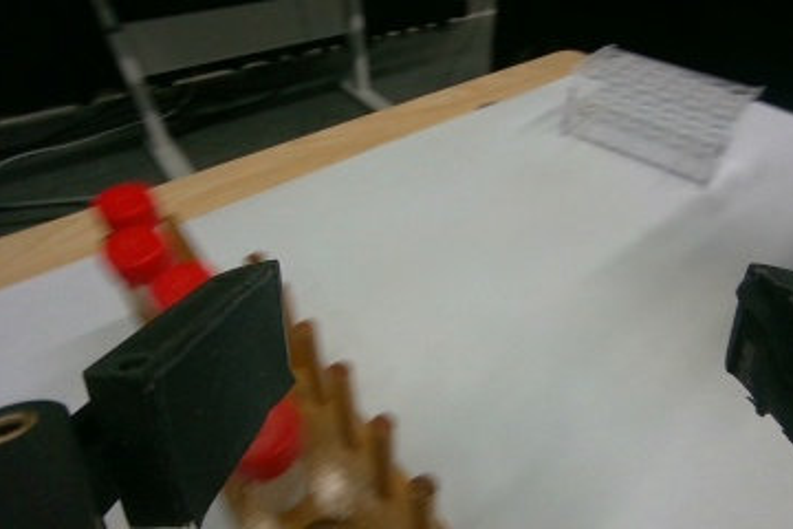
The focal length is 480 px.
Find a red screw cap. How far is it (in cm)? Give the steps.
Position in the image: (137, 247)
Endpoints: (117, 271), (156, 232)
Apparent size = sqrt((156 - 117)**2 + (271 - 232)**2) = 55 px
True size ~ 1.7 cm
Distance from the camera = focal length * true size / apparent size = 480 * 1.7 / 55 = 14.8 cm
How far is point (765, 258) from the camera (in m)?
0.378
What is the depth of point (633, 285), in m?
0.350
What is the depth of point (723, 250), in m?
0.383
